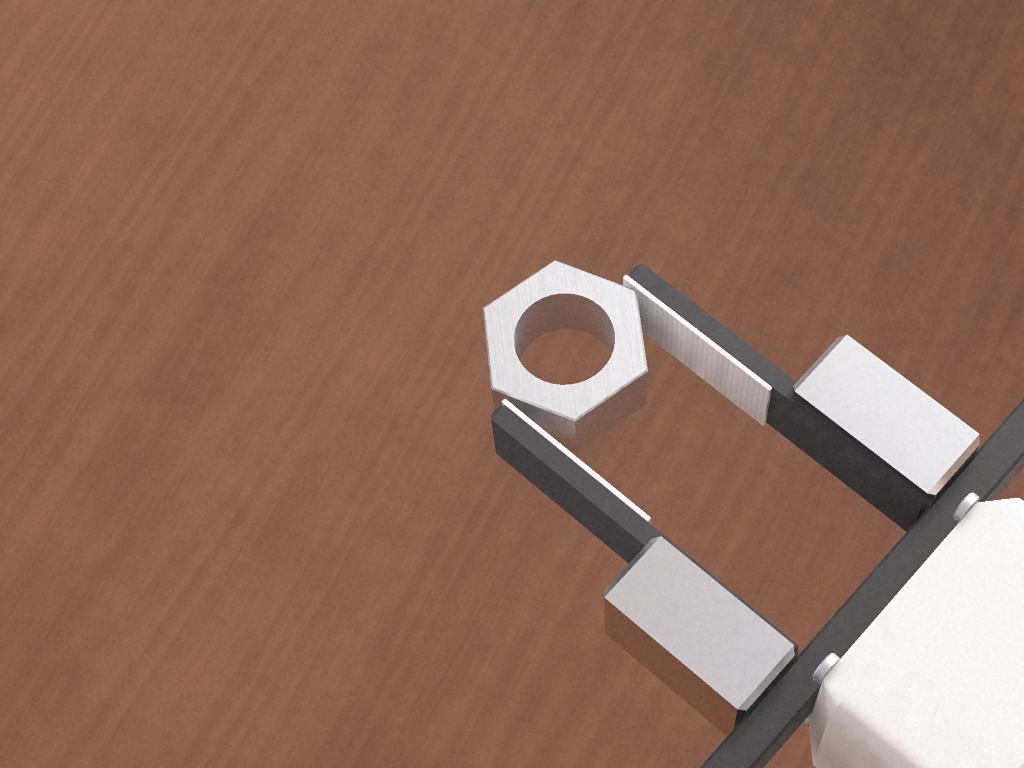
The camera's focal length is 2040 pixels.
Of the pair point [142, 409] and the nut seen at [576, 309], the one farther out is point [142, 409].
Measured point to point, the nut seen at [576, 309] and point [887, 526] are 79.6 cm apart.
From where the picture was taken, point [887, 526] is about 111.0 cm away.
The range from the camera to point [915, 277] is 116.2 cm.
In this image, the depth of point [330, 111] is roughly 120.9 cm.
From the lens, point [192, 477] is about 113.0 cm away.
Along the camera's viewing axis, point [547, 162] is 119.4 cm out.
